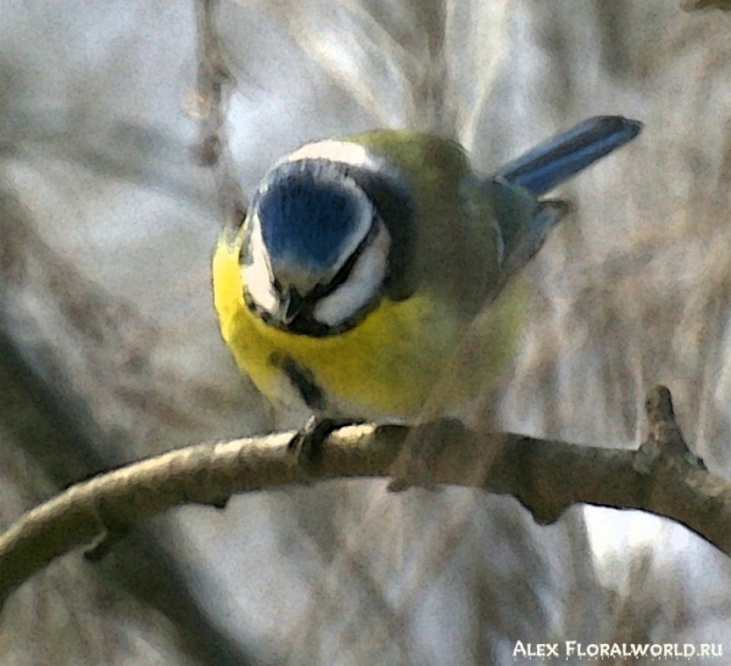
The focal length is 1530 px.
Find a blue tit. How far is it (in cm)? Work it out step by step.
Pixel: (385, 263)
Opposite edges: (232, 351), (637, 124)
Span in pixels = sqrt((637 - 232)**2 + (351 - 124)**2) = 464 px
Real span ~ 9.0 cm
Depth = focal length * real span / span in pixels = 1530 * 9.0 / 464 = 29.7 cm
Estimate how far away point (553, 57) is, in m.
0.33
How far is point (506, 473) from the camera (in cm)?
25.7
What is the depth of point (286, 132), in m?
0.40
